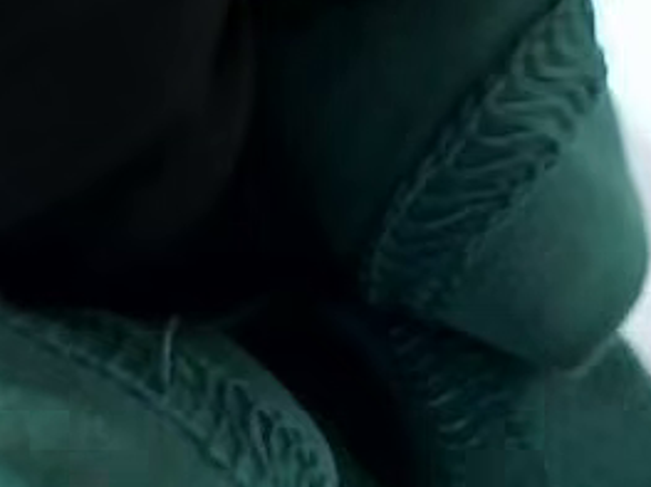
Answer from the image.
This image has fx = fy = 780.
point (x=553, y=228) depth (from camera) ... 7 cm.
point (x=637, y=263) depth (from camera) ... 8 cm.
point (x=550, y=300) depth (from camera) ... 8 cm.
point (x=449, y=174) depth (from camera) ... 7 cm.
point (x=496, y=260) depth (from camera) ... 7 cm.
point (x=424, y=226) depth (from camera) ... 7 cm.
